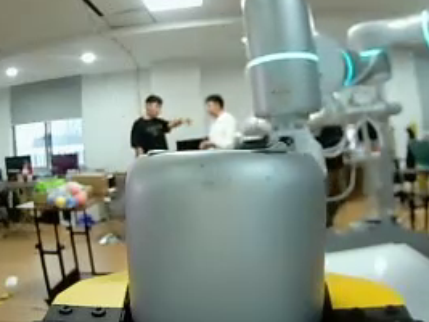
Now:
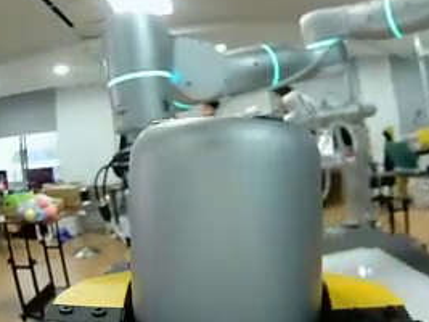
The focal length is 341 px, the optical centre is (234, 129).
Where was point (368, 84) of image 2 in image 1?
[393, 80]
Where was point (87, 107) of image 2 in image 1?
[113, 95]
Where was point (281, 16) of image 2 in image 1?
[314, 11]
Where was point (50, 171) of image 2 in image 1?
[75, 157]
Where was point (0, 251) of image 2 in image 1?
[23, 236]
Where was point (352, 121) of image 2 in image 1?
[378, 118]
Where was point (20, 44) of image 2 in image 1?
[48, 32]
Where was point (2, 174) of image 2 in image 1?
[26, 159]
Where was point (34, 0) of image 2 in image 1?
out of view
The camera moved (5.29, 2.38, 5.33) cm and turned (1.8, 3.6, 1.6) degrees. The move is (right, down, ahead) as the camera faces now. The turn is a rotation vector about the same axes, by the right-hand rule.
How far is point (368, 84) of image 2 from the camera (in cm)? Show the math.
Match in image 1: (393, 80)
Lens distortion: too large to triangulate
Depth ≈ 481.9 cm
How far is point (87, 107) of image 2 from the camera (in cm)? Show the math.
Match in image 1: (113, 95)
Lens distortion: too large to triangulate
Depth ≈ 481.7 cm
